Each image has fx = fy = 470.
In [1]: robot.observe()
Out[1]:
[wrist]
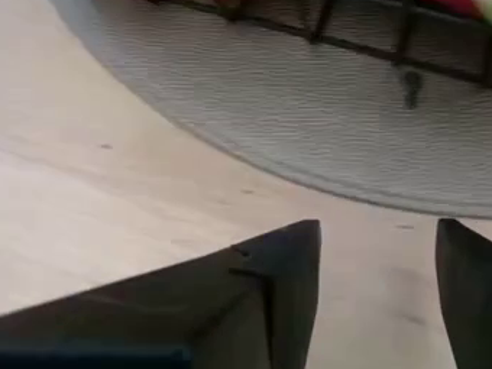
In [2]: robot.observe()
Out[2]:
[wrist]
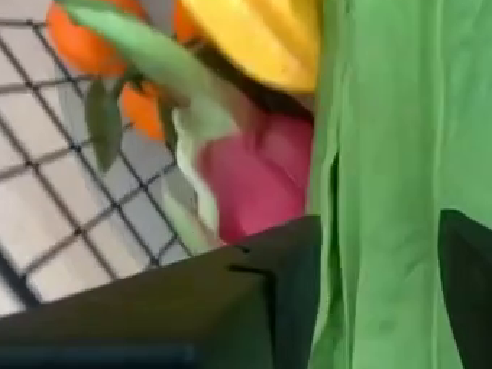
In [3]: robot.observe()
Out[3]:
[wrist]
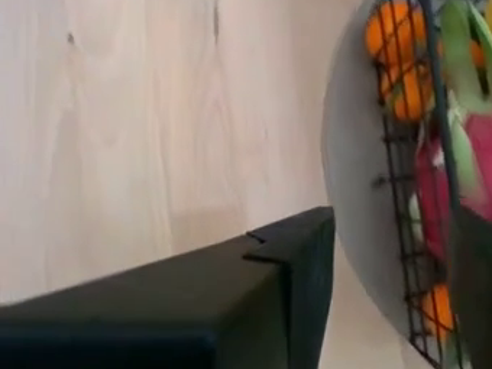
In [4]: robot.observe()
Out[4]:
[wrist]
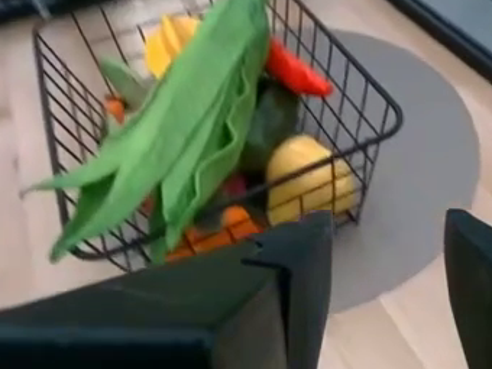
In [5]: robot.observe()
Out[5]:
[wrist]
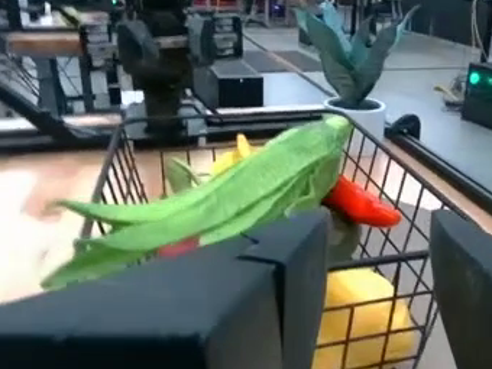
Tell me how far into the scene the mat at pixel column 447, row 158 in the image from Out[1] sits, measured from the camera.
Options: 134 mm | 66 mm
134 mm

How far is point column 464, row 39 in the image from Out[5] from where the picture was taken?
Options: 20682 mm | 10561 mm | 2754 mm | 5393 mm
5393 mm

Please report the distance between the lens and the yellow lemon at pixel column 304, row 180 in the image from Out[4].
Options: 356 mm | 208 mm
356 mm

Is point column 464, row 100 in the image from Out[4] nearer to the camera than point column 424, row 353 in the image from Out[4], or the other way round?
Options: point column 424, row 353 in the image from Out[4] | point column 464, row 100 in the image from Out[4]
point column 424, row 353 in the image from Out[4]

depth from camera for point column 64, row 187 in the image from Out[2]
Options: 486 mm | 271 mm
271 mm

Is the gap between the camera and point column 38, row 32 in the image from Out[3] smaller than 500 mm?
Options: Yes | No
Yes

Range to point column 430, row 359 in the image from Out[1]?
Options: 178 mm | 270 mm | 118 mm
118 mm

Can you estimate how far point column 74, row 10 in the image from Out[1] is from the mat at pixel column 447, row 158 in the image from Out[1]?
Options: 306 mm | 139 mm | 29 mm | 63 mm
139 mm

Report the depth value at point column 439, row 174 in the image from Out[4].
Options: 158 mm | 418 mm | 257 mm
418 mm

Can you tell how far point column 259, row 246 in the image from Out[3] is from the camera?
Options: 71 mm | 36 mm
71 mm

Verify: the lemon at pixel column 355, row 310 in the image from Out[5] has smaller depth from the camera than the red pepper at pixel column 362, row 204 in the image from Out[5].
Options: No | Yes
Yes

